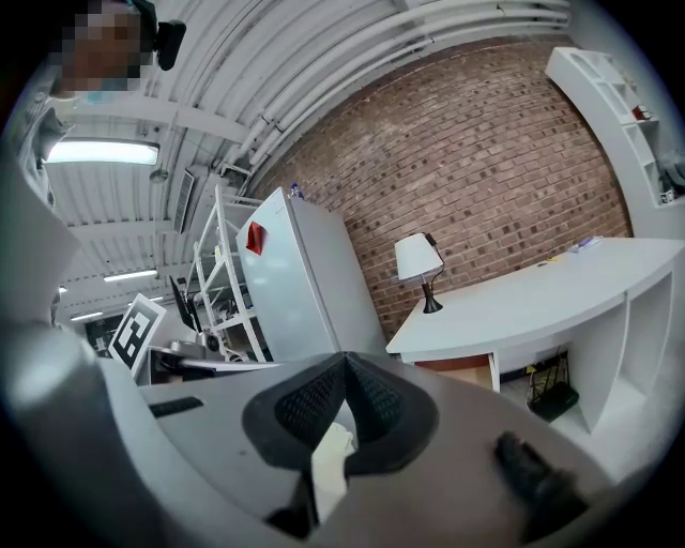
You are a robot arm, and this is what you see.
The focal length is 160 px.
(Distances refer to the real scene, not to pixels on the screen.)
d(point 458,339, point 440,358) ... 11.0 centimetres.
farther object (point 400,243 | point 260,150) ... Point 260,150.
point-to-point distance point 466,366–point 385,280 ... 73.0 centimetres.
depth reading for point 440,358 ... 47.0 centimetres.
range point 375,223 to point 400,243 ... 45.6 centimetres.
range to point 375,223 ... 110.8 centimetres.
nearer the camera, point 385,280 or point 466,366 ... Point 466,366.
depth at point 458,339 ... 40.8 centimetres.
